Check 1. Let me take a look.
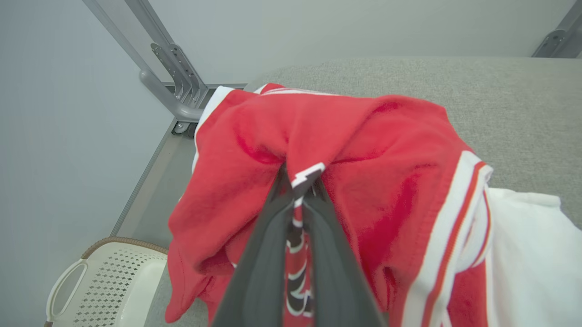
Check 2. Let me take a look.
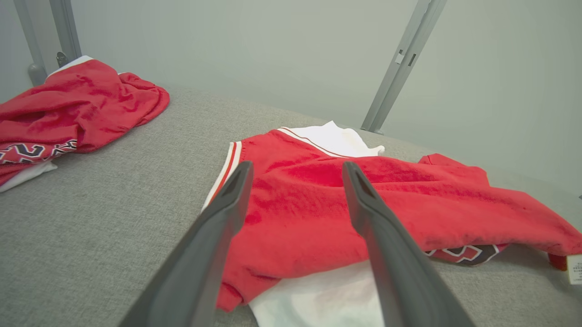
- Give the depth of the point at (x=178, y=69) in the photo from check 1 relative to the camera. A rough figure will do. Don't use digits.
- Sixty centimetres.
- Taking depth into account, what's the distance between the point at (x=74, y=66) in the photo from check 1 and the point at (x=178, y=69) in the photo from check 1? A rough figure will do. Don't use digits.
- Twenty-three centimetres.
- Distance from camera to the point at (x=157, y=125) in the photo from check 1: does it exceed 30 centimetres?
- Yep.
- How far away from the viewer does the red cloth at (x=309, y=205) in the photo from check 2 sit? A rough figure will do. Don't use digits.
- Nineteen centimetres.
